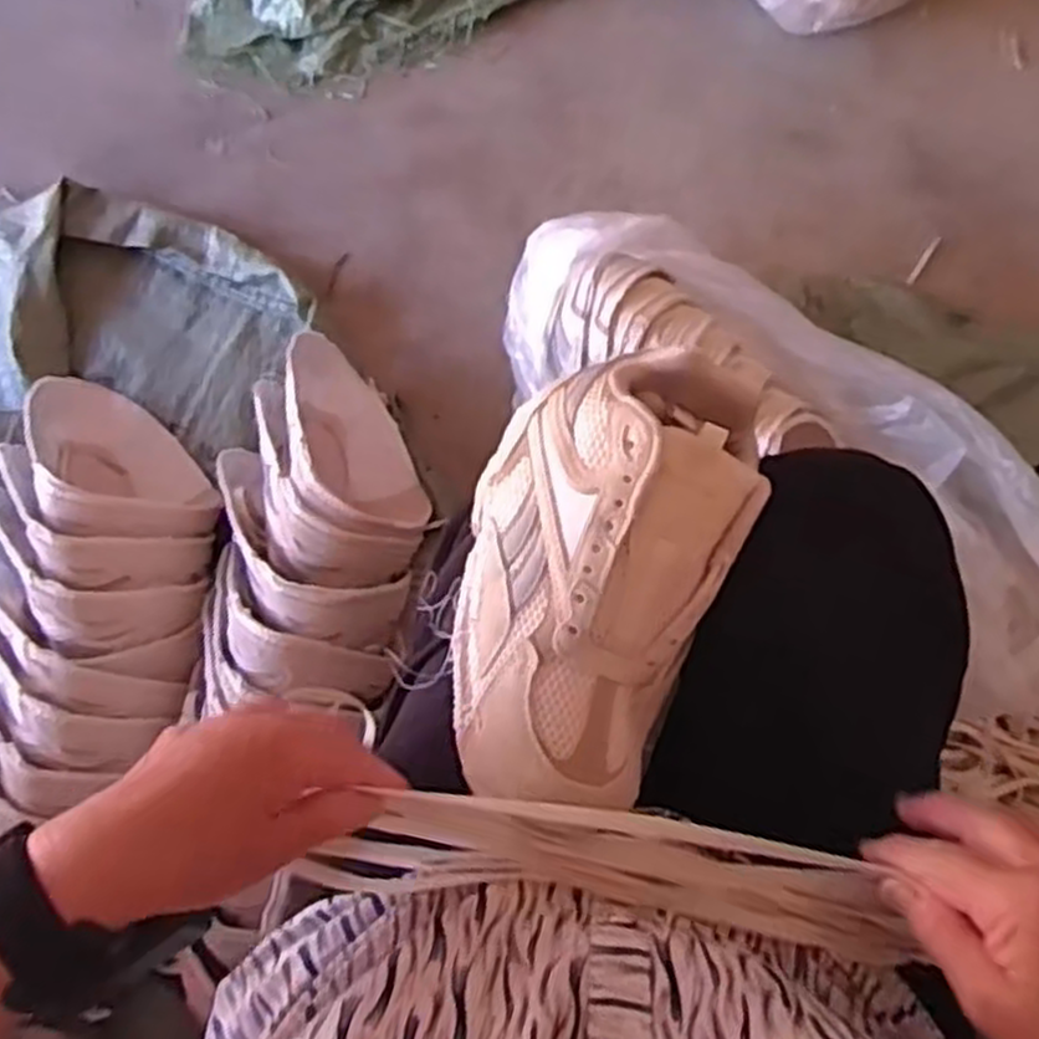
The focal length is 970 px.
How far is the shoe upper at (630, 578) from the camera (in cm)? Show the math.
Endpoints: (686, 348), (489, 795)
True span ≈ 22.8 cm
Span in pixels = √((686 - 489)² + (795 - 348)²) = 488 px
Depth = focal length × true span / span in pixels = 970 × 22.8 / 488 = 45.3 cm
